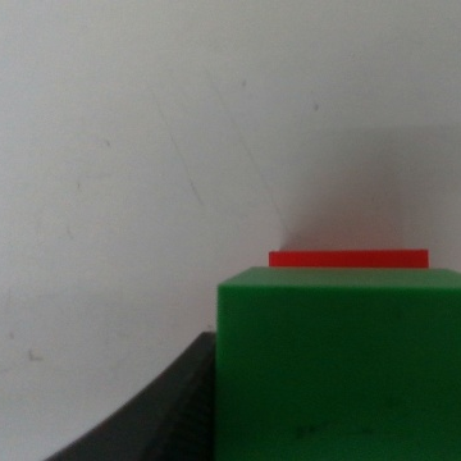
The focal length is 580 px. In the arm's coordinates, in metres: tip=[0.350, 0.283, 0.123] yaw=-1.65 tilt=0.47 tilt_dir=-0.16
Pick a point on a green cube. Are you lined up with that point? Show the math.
Green cube: pixel (363, 351)
Going straight down, the gripper lands at: (348, 389)
Offset right in the picture ≈ 0.000 m
Offset up in the picture ≈ 0.009 m
Picture right, in the arm's axes = (cos(yaw), sin(yaw)) = (cos(-1.65), sin(-1.65)) = (-0.079, -0.997)
Picture up, in the arm's axes = (-sin(yaw), cos(yaw)) = (0.997, -0.079)
Move = offset right * picture right + offset up * picture up = 0.000 * (-0.079, -0.997) + 0.009 * (0.997, -0.079) = (0.009, -0.001) m
Goal = tip + move = (0.350, 0.283) + (0.009, -0.001) = (0.359, 0.282) m
Distance to move = sqrt(0.009^2 + (-0.001)^2) = 0.009 m
Lined up (within 0.02 m)? 0.009 < 0.02, so yes
